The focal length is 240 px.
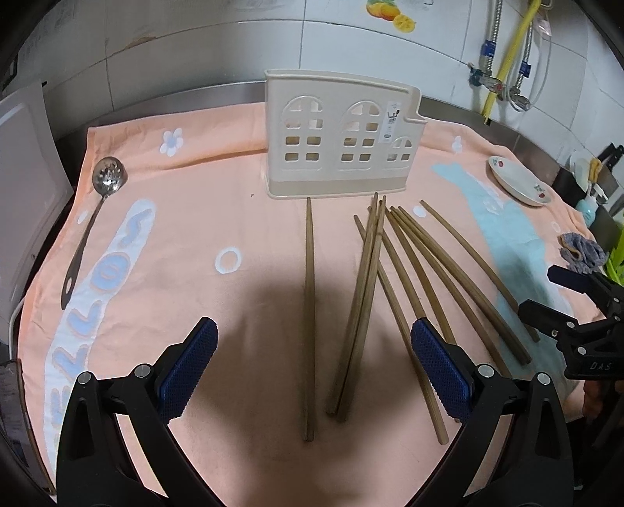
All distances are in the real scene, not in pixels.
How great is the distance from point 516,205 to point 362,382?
45.9cm

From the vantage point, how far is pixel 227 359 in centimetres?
14.9

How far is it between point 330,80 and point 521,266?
1.074 feet

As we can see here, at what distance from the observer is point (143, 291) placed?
175 mm

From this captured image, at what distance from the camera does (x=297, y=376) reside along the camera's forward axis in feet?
0.484

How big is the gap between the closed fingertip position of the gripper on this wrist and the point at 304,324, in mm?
48

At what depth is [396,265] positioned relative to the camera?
219 millimetres

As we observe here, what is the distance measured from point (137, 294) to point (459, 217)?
391 mm

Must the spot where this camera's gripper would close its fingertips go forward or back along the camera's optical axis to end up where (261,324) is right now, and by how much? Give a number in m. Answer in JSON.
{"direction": "forward", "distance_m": 0.041}

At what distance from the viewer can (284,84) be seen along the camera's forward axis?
0.176 m

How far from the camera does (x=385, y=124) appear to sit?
0.227m

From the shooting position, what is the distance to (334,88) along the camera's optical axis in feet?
0.608

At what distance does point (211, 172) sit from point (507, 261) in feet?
1.386

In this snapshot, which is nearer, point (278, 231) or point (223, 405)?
point (223, 405)

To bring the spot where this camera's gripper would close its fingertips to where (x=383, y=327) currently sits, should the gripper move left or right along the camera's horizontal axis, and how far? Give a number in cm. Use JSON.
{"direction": "right", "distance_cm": 5.4}

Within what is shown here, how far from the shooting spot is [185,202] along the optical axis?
0.850 ft

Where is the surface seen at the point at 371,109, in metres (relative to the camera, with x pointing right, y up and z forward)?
(0.057, 0.145, 0.208)

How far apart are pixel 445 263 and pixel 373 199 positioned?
120 millimetres

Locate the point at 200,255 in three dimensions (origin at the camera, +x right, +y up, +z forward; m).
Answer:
(-0.107, -0.003, 0.208)

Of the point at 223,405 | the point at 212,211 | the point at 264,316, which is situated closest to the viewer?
the point at 223,405

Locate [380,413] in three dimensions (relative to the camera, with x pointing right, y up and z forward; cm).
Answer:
(4.4, -10.9, 13.2)

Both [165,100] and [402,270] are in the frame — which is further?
[165,100]

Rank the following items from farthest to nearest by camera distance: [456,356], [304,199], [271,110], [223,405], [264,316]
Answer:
[304,199], [271,110], [264,316], [223,405], [456,356]

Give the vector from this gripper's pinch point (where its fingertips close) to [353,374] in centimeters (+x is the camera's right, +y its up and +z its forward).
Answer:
(2.7, -5.0, 2.0)

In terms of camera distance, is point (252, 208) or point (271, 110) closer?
point (271, 110)

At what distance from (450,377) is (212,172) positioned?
0.342m

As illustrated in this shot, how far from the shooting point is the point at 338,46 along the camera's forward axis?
282mm
